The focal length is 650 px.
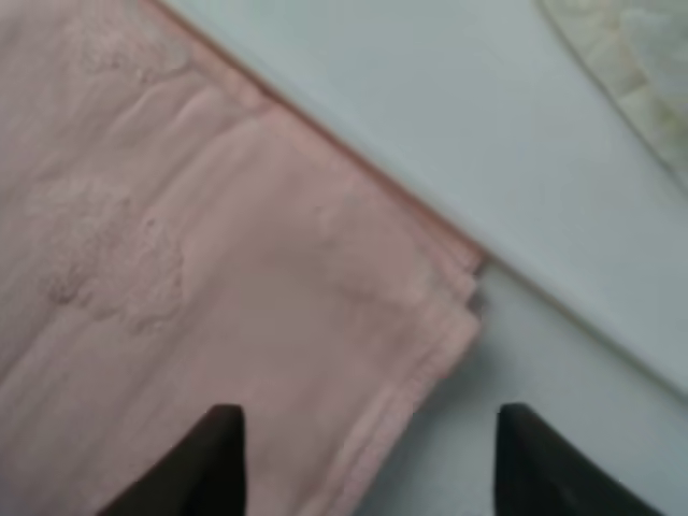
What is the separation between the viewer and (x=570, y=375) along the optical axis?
0.197m

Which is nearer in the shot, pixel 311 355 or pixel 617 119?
pixel 311 355

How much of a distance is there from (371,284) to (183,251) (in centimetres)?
4.8

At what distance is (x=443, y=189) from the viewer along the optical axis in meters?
0.197

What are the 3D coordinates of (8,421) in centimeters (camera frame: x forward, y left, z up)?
(15.2, 7.8, -3.7)

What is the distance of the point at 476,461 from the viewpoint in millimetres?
189

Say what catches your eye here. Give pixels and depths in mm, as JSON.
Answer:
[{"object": "cream towel", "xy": [646, 65], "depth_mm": 213}]

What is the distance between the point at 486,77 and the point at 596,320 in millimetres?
82

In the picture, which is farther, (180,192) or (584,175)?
(584,175)

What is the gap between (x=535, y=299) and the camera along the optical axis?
19.8 centimetres

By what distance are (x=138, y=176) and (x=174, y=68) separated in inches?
1.29

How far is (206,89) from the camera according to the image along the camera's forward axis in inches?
7.11

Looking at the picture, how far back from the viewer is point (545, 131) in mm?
205

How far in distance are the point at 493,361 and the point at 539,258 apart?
35 mm

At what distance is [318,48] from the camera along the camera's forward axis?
0.634 feet

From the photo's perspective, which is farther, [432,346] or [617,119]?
[617,119]

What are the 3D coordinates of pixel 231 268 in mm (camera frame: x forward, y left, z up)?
(163, 29, -2)

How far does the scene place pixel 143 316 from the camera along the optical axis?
0.516ft
